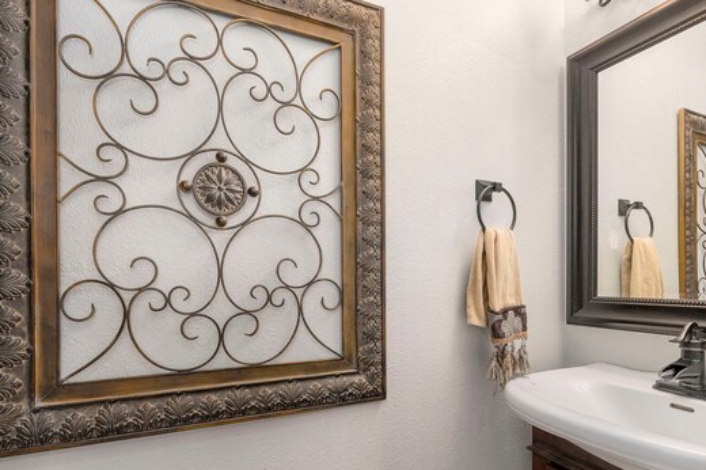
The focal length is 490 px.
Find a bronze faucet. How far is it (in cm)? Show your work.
Pixel: (690, 370)
Opposite edges: (679, 333), (702, 400)
Size in pixels = √((702 − 679)² + (400 − 333)²) = 71 px
Physical size ≈ 14.9 cm
Depth = focal length × physical size ÷ size in pixels = 490 × 14.9 ÷ 71 = 102.8 cm
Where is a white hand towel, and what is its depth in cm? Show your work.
Pixel: (498, 303)
Opposite edges: (489, 228), (507, 383)
Size in pixels = √((507 − 489)² + (383 − 228)²) = 156 px
Physical size ≈ 38.4 cm
Depth = focal length × physical size ÷ size in pixels = 490 × 38.4 ÷ 156 = 120.6 cm
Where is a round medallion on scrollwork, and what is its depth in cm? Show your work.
Pixel: (219, 189)
Opposite edges: (196, 174), (242, 204)
Size in pixels = √((242 − 196)² + (204 − 174)²) = 55 px
Physical size ≈ 11.1 cm
Depth = focal length × physical size ÷ size in pixels = 490 × 11.1 ÷ 55 = 98.9 cm
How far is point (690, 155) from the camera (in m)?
1.144
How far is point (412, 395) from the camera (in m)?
1.213
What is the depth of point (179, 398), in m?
0.975
